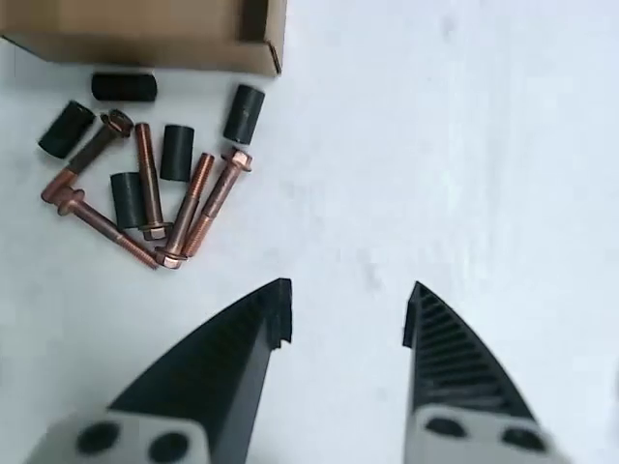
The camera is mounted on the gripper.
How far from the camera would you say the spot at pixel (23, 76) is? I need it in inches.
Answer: Roughly 11.0 in
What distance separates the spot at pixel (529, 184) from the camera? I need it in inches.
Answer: Roughly 10.6 in
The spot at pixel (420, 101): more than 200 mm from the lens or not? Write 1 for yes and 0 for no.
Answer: 1
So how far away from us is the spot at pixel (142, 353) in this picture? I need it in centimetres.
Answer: Roughly 28.3 cm
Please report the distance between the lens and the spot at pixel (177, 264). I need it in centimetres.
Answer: Roughly 26.7 cm
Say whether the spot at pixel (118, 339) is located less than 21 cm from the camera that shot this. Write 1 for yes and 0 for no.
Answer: 0
